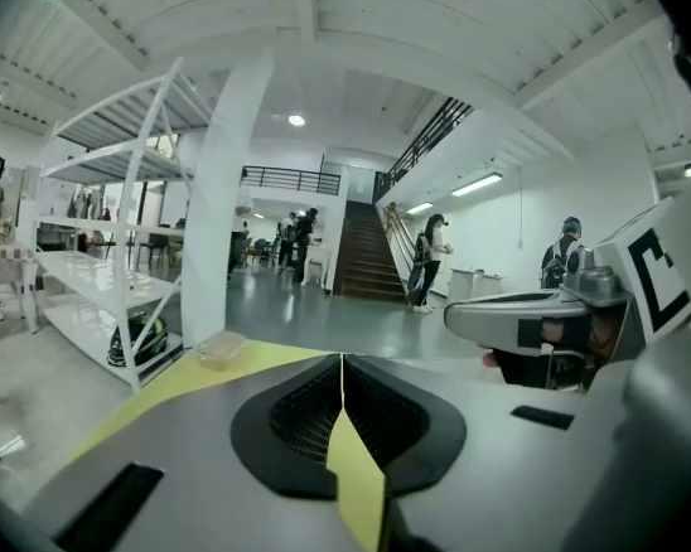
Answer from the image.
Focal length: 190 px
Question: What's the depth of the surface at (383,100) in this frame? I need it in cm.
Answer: Depth: 419.7 centimeters.

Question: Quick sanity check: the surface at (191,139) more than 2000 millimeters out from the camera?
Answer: Yes.

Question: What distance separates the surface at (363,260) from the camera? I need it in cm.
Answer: Approximately 397.5 centimeters.

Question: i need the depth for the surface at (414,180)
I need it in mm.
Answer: 3501 millimeters from the camera.

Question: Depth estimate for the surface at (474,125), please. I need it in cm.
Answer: The surface at (474,125) sits about 168.3 centimeters away.

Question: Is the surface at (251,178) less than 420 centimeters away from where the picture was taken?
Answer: No.

